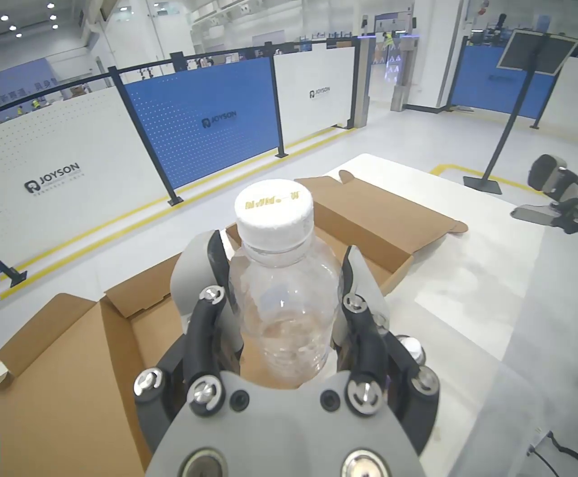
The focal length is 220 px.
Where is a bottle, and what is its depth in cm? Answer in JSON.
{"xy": [281, 293], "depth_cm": 10.1}
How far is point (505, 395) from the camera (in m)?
0.274
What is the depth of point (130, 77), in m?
1.619
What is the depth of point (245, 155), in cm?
261.0
